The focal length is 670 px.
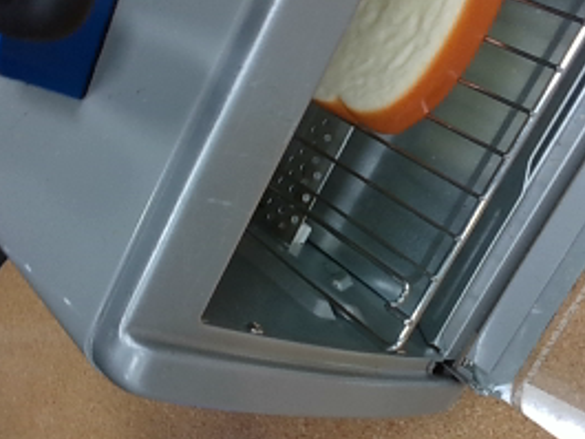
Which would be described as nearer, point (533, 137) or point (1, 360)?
point (533, 137)

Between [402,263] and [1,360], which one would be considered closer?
[402,263]

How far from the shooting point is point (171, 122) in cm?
20.1

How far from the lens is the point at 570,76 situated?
28.6cm

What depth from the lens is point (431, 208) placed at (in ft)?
1.113

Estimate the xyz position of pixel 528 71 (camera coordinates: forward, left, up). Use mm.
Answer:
(319, -112, 70)

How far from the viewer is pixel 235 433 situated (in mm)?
491

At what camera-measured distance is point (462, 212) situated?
32.8cm

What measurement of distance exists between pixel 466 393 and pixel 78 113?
26.8cm

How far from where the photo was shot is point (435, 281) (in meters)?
0.265

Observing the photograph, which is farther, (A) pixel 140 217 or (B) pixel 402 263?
(B) pixel 402 263

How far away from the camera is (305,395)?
24.4 cm

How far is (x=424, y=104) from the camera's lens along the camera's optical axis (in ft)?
0.875

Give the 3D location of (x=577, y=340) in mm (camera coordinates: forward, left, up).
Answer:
(350, -149, -64)

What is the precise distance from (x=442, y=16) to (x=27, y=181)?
0.163 metres

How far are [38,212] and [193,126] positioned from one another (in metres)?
0.078

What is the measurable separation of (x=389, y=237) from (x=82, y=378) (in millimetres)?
378

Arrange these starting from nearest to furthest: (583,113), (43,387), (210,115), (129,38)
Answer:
(210,115)
(129,38)
(583,113)
(43,387)

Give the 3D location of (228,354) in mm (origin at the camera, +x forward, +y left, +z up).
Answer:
(222, 21, -44)

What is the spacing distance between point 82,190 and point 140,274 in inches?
1.64

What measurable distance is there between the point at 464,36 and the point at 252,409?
6.18 inches

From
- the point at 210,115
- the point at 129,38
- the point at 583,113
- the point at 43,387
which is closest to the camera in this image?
the point at 210,115

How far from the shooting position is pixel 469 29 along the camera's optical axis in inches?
9.99
